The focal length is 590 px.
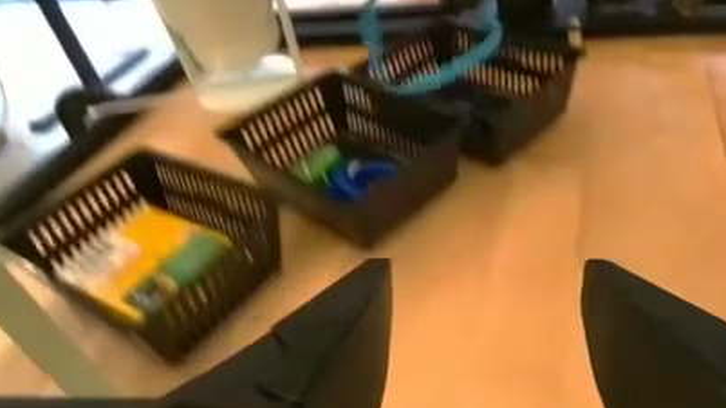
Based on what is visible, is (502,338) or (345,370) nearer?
(345,370)

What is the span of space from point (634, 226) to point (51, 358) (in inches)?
12.02

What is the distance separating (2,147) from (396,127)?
2.753 metres

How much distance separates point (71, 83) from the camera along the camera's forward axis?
10.164 feet

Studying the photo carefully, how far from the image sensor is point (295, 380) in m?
0.064

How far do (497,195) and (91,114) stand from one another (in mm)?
411

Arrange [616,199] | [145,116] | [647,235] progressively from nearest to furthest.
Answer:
[647,235] → [616,199] → [145,116]

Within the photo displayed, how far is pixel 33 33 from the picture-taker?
12.315 feet

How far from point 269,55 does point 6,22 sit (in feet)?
13.296

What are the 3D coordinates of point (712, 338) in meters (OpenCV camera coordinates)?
(0.044, 0.017, 0.070)

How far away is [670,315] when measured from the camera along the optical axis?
0.077 meters

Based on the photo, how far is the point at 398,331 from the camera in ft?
1.062

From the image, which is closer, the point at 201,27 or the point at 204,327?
the point at 204,327

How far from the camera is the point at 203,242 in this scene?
38.5 cm

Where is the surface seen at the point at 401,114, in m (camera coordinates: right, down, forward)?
(0.029, -0.066, 0.429)

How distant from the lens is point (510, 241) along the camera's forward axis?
35.7 centimetres

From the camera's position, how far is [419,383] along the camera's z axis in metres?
0.294

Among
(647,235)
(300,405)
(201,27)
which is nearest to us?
(300,405)

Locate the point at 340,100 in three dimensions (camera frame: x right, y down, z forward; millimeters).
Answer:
(-17, -84, 476)

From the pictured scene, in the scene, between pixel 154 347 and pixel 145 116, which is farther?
pixel 145 116

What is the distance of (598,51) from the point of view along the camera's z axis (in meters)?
0.518

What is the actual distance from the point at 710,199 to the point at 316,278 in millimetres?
251

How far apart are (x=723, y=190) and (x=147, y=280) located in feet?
1.182
